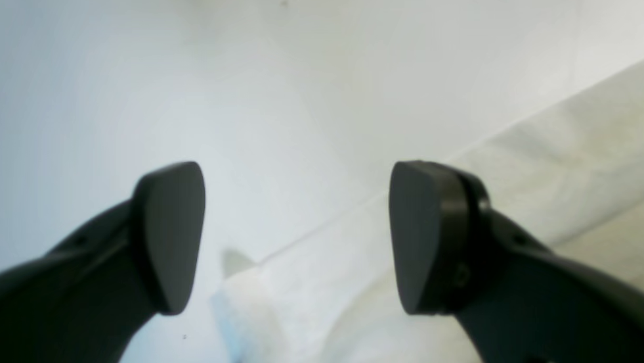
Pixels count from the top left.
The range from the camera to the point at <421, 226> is 8.5 cm.
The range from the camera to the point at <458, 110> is 21.2 cm.
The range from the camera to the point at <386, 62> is 22.6 cm.
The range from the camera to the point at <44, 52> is 29.1 cm.
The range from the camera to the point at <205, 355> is 22.0 cm.
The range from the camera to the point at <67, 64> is 28.3 cm.
